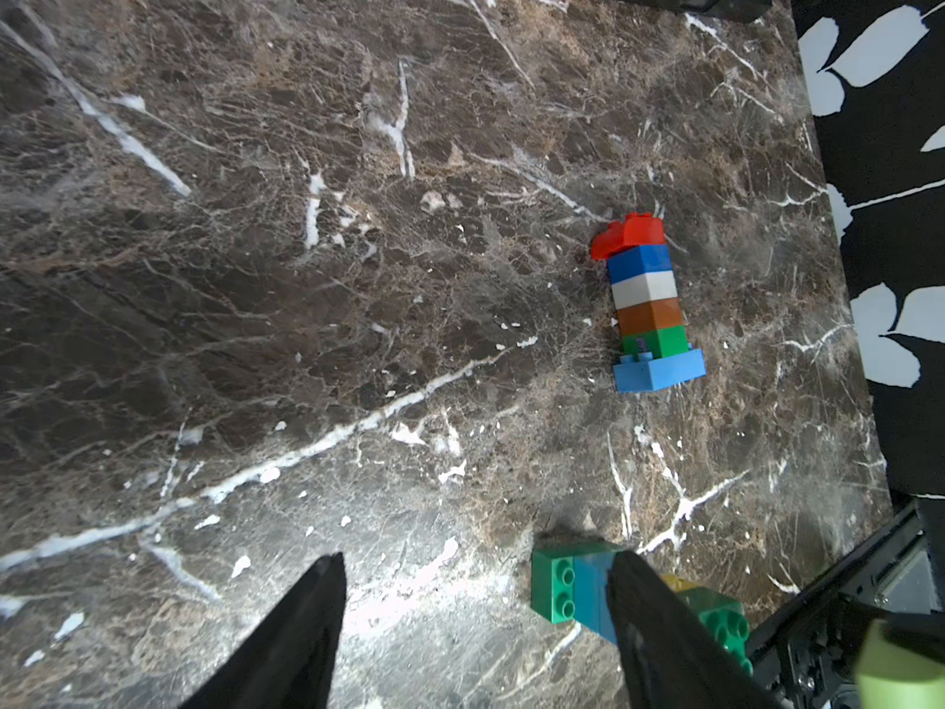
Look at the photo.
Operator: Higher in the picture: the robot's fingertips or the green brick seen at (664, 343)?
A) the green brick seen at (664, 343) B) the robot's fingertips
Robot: A) the green brick seen at (664, 343)
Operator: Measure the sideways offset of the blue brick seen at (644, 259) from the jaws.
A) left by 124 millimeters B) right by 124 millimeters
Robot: B) right by 124 millimeters
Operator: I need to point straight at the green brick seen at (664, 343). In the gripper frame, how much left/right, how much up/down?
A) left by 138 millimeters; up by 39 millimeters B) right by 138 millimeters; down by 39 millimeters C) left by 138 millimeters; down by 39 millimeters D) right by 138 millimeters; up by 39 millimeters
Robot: B) right by 138 millimeters; down by 39 millimeters
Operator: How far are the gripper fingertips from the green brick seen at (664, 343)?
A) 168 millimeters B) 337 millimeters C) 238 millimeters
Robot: C) 238 millimeters
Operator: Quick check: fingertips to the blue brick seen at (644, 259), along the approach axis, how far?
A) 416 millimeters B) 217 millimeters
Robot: B) 217 millimeters
